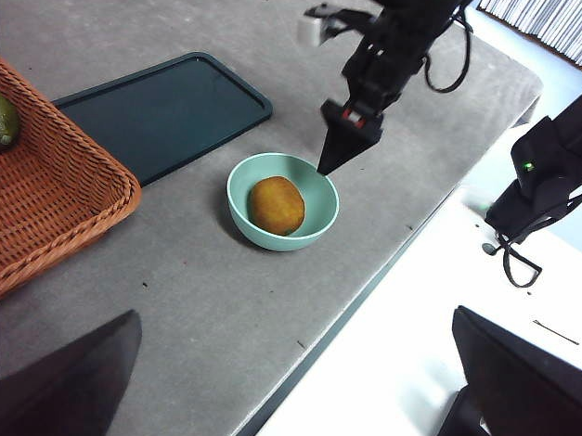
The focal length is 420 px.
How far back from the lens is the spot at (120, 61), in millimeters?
595
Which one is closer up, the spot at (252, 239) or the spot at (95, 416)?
spot at (95, 416)
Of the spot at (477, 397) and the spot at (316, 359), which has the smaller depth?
spot at (477, 397)
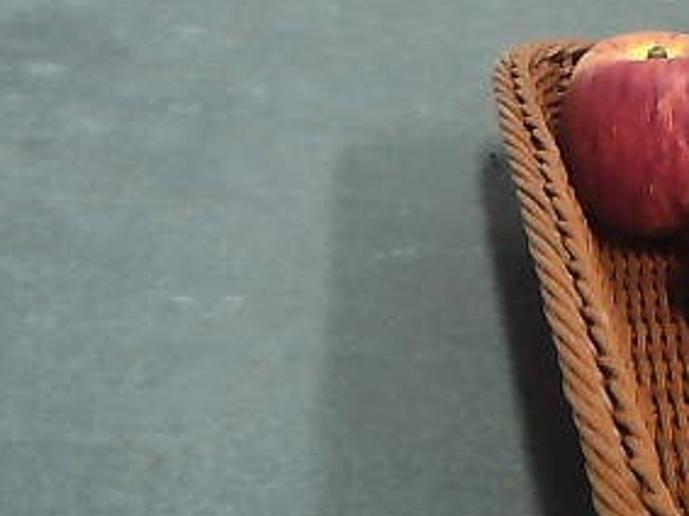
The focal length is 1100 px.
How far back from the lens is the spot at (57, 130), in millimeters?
477
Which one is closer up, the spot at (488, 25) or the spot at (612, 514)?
spot at (612, 514)
